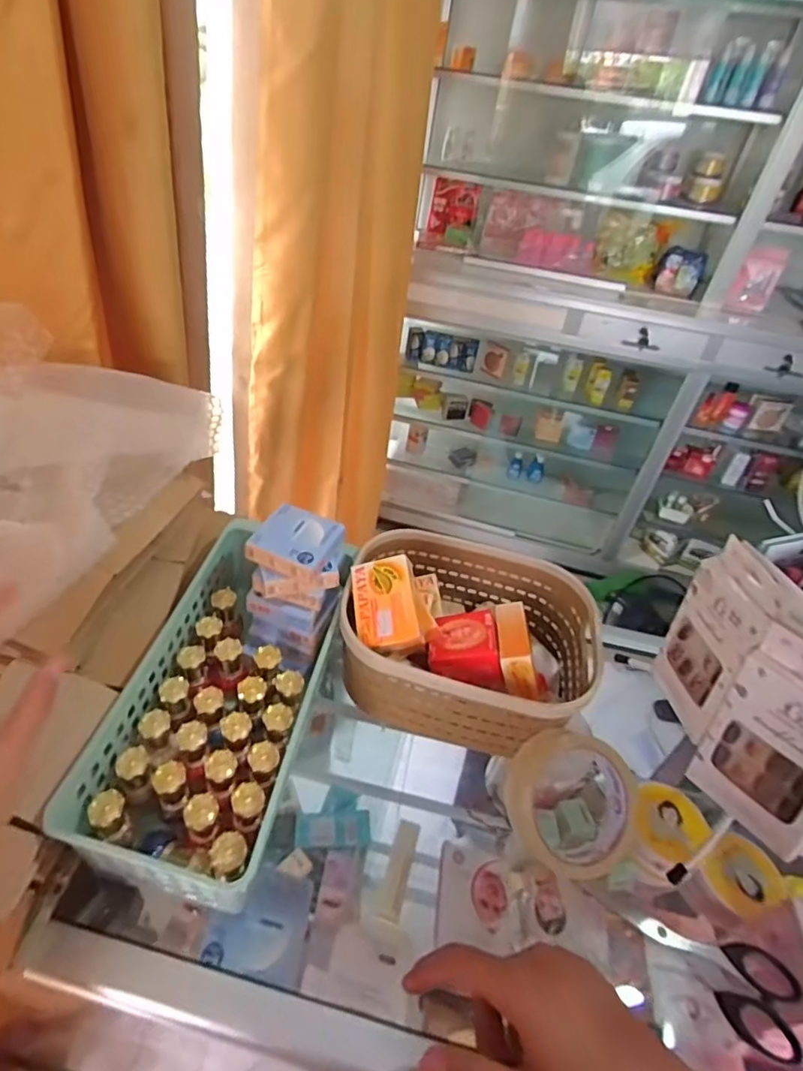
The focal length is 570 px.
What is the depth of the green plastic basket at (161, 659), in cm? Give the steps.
Edges: (255, 523), (53, 839)
True span: about 30.7 cm
Apparent span = sqrt((255 - 53)^2 + (839 - 523)^2) = 375 px
Depth = focal length * true span / apparent span = 570 * 30.7 / 375 = 46.7 cm
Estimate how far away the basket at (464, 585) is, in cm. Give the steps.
Edges: (342, 643), (602, 643)
True span: about 23.9 cm
Apparent span = 602 - 342 = 260 px
Depth = focal length * true span / apparent span = 570 * 23.9 / 260 = 52.4 cm
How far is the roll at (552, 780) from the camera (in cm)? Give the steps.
Edges: (568, 729), (569, 881)
True span: about 11.8 cm
Apparent span = sqrt((569 - 568)^2 + (881 - 729)^2) = 152 px
Depth = focal length * true span / apparent span = 570 * 11.8 / 152 = 44.2 cm
